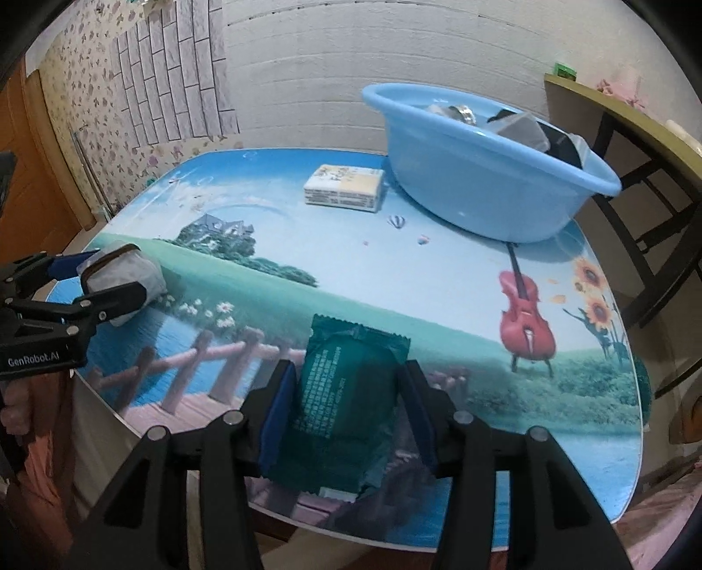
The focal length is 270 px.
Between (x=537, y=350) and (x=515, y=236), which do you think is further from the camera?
(x=515, y=236)

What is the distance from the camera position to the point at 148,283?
148 millimetres

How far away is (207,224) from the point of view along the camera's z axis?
0.713ft

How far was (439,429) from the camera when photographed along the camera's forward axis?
7.4 cm

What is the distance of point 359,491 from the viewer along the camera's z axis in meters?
0.09

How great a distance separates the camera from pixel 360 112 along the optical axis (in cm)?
62.1

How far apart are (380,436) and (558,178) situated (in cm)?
17.2

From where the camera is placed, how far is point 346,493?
0.283ft

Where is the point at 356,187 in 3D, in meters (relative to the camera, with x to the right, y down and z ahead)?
(0.006, -0.088, 0.208)

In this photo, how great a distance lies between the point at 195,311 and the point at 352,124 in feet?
2.34

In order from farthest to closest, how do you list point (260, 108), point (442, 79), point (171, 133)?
point (171, 133)
point (260, 108)
point (442, 79)

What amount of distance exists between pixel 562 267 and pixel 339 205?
0.21 metres

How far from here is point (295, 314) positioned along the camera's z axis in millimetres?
155

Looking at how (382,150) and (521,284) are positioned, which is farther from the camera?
(382,150)

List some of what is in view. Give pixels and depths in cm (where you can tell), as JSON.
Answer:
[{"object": "dark green sachet", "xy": [347, 395], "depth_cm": 10.8}, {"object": "dark-framed shelf table", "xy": [657, 137]}]

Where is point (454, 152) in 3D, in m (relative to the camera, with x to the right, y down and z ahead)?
(0.067, -0.089, 0.142)

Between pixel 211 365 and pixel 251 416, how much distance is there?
2.79 inches

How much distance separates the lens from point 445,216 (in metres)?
0.20
